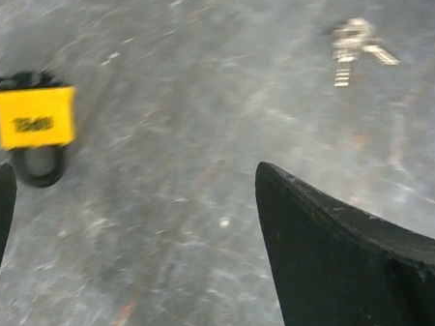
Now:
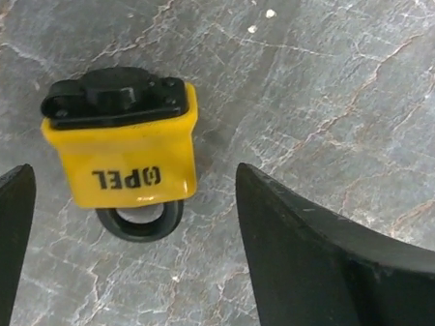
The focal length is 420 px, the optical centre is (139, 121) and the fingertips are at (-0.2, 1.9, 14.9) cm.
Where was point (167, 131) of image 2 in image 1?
[58, 93]
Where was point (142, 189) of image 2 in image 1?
[41, 132]
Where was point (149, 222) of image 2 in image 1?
[45, 174]
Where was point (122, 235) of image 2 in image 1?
[27, 182]
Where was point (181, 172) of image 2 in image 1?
[65, 123]
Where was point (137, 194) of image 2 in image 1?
[38, 136]
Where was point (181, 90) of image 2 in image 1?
[68, 85]
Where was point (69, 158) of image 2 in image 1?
[0, 110]
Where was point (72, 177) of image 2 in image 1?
[0, 123]
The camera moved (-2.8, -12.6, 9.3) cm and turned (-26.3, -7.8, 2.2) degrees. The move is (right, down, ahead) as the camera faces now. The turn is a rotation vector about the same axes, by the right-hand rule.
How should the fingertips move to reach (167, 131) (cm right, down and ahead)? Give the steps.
Same point in image 1: (58, 93)
Lens distortion: small
With the camera's turn undone = (58, 93) rotated by (26.3, 7.8, -2.2) degrees = (104, -117)
Parallax in y = -117 - 131 = -248 px
Pixels from centre = -117 - 121 = -238 px
Depth = (focal length * move down - pixels from centre * move ahead) / parallax = (420 * (-12.6) - (-238) * 9.3) / (-248) = (-5292 - (-2213.4)) / (-248) = -3078.6 / (-248) = 12.4 cm
Right of the camera = (x - centre x) * depth / focal length = (167 - 139) * 12.4 / 420 = 0.8 cm
Down from the camera = (y - centre y) * depth / focal length = (131 - 121) * 12.4 / 420 = 0.3 cm
From the fingertips = (right, down, depth) - fingertips = (0.8, 0.3, 12.4) - (-0.2, 1.9, 14.9) = (1.0, -1.6, -2.5) cm
Between the fingers? no
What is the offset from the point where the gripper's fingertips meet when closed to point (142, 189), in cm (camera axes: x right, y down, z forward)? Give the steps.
Same point in image 1: (41, 132)
Lens distortion: small
With the camera's turn undone = (41, 132) rotated by (26.3, 7.8, -2.2) degrees = (91, -68)
Parallax in y = -68 - 189 = -257 px
Pixels from centre = -68 - 121 = -189 px
Depth = (focal length * move down - pixels from centre * move ahead) / parallax = (420 * (-12.6) - (-189) * 9.3) / (-257) = (-5292 - (-1757.7)) / (-257) = -3534.3 / (-257) = 13.8 cm
Right of the camera = (x - centre x) * depth / focal length = (142 - 139) * 13.8 / 420 = 0.1 cm
Down from the camera = (y - centre y) * depth / focal length = (189 - 121) * 13.8 / 420 = 2.2 cm
From the fingertips = (right, down, depth) - fingertips = (0.1, 2.2, 13.8) - (-0.2, 1.9, 14.9) = (0.3, 0.3, -1.1) cm
Between the fingers? yes
